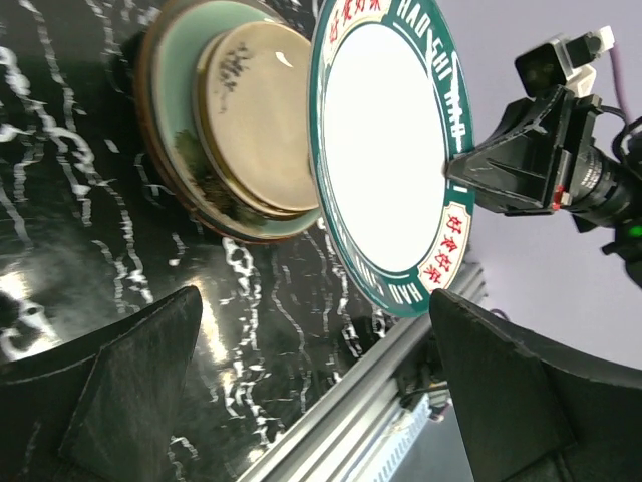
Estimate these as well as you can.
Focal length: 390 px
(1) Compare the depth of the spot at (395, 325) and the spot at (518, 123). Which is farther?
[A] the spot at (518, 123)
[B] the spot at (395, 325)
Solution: [B]
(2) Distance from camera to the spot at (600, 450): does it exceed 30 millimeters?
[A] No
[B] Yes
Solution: [B]
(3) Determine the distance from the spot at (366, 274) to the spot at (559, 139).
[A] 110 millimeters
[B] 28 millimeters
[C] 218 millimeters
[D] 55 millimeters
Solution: [C]
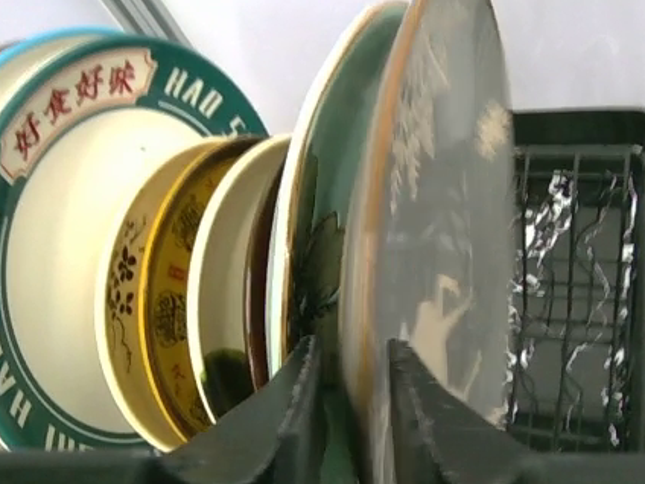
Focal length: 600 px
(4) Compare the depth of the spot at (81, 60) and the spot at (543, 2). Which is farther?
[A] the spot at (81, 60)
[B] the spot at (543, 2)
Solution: [B]
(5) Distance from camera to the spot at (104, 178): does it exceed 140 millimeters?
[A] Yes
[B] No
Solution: [A]
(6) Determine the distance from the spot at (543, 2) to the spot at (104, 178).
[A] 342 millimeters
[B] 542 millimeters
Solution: [A]
